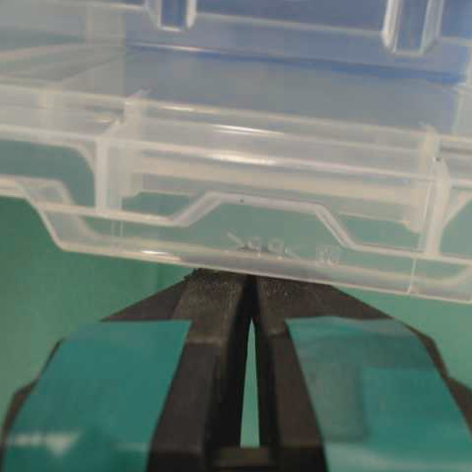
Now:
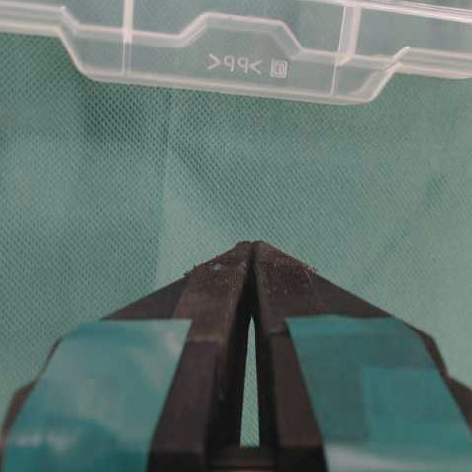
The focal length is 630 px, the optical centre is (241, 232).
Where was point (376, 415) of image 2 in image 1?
on the gripper
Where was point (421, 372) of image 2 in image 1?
on the gripper
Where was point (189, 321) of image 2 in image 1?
on the gripper
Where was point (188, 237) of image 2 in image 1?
out of view
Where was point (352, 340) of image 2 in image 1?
on the gripper
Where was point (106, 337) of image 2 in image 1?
on the gripper
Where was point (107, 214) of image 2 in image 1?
out of view
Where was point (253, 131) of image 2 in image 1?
out of view
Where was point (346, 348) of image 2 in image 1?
on the gripper
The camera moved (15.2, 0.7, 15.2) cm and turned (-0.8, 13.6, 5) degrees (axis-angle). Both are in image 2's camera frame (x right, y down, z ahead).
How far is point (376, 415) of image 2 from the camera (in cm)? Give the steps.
Same point in image 1: it moves with the camera, so can't triangulate
Depth ≈ 6.8 cm
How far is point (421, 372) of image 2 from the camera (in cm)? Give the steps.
Same point in image 1: it moves with the camera, so can't triangulate
Depth ≈ 7.5 cm
